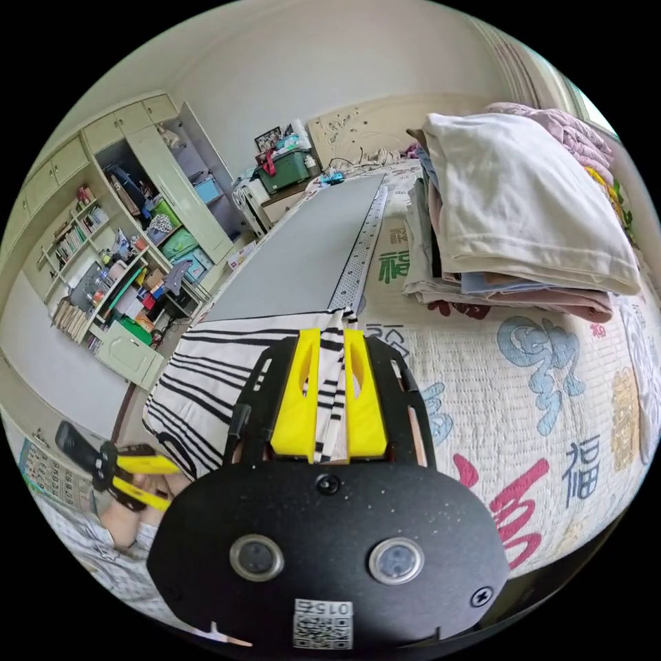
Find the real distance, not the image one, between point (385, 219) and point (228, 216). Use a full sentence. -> Taking depth into account, point (385, 219) and point (228, 216) are 124 inches apart.
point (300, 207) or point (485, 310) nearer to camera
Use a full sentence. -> Between point (300, 207) and point (485, 310), the one more in the foreground is point (485, 310).
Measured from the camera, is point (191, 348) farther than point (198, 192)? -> Nope.
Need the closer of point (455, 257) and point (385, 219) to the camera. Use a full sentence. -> Looking at point (455, 257) and point (385, 219), what sits nearer the lens is point (455, 257).
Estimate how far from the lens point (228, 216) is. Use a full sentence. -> Measured from the camera, point (228, 216) is 103 inches away.
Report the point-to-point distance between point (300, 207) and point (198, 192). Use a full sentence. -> The real-world distance between point (300, 207) and point (198, 192) is approximately 86 inches.
